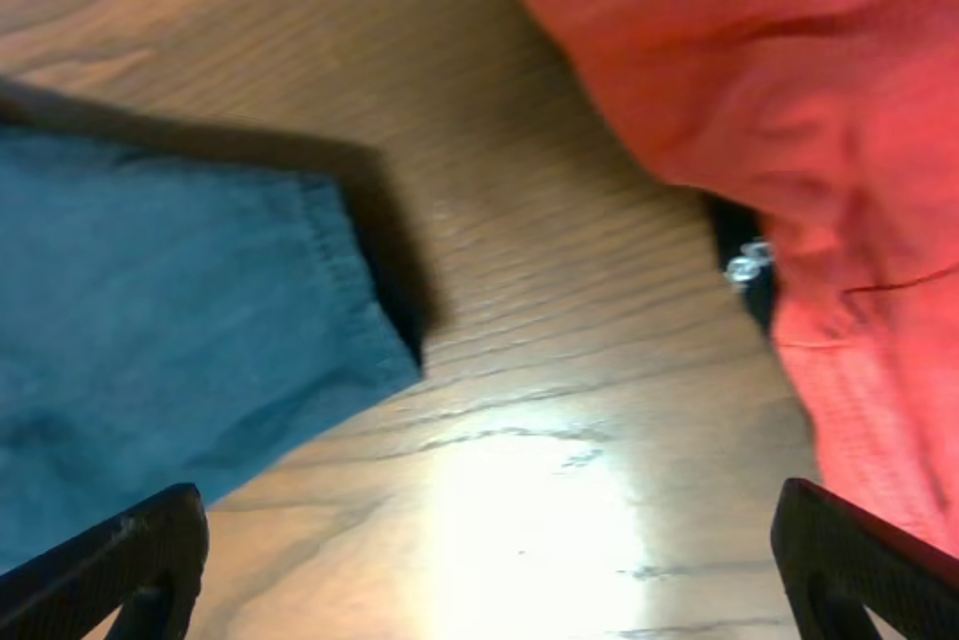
The gripper must shift which way to line up with the navy cloth at pixel <160, 335>, left or right?
=> left
Depth reading at the navy cloth at pixel <160, 335>? Measure in meters. A rough figure will do.
=> 0.22
